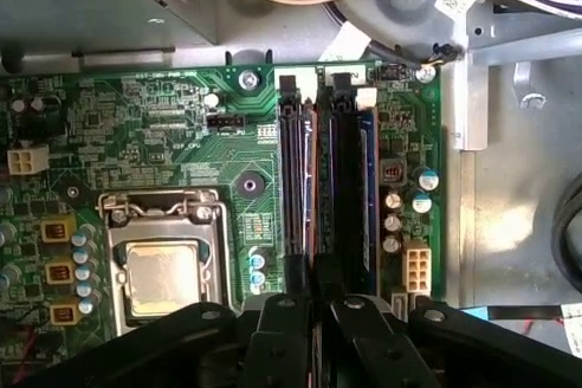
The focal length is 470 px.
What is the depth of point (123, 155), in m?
0.19
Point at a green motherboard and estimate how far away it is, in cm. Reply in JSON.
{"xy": [26, 175], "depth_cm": 19.6}
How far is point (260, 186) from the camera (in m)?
0.20
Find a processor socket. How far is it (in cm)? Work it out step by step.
Location: (168, 234)
Endpoints: (110, 264), (228, 247)
Span in the image = √((228 - 110)² + (264 - 247)²) = 119 px
Actual span ≈ 5.0 cm
Distance from the camera = focal length · actual span / span in the image = 470 · 5.0 / 119 = 19.7 cm
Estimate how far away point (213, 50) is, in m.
0.20
